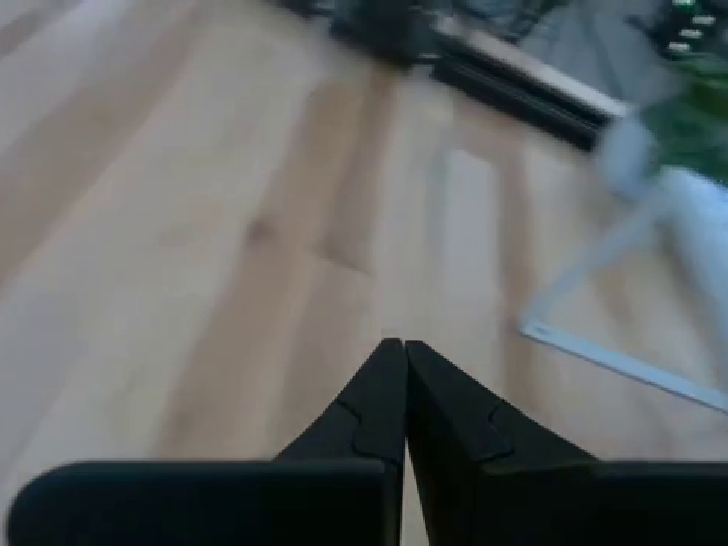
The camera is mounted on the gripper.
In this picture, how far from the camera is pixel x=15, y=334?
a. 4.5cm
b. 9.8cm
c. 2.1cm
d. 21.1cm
d.
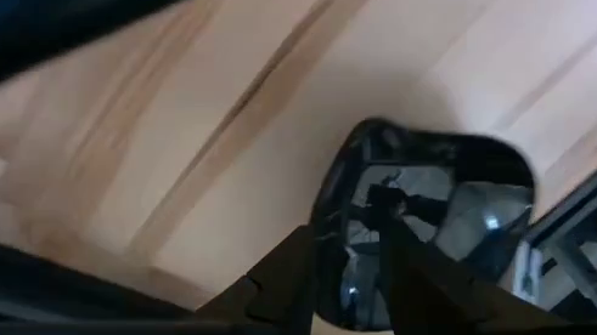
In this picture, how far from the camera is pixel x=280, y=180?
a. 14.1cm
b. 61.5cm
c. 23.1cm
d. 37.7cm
a.
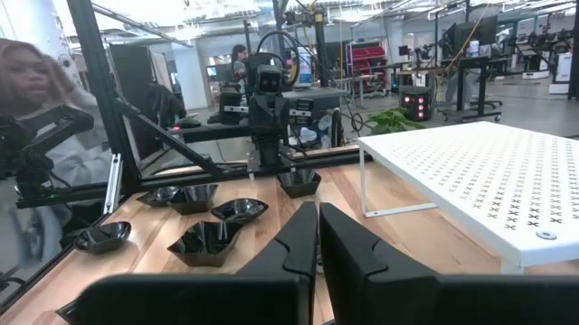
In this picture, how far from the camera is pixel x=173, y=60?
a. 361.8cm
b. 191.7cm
a.
